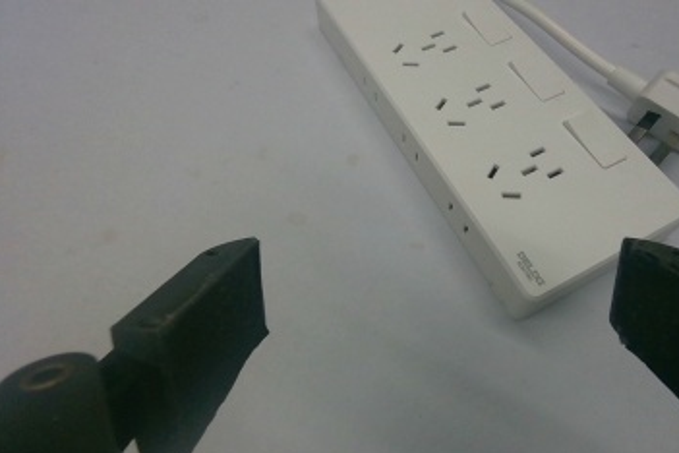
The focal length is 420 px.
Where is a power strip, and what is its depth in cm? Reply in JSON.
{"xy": [542, 182], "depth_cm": 17.8}
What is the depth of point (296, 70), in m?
0.245
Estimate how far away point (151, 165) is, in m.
0.214
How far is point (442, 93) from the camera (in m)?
0.202
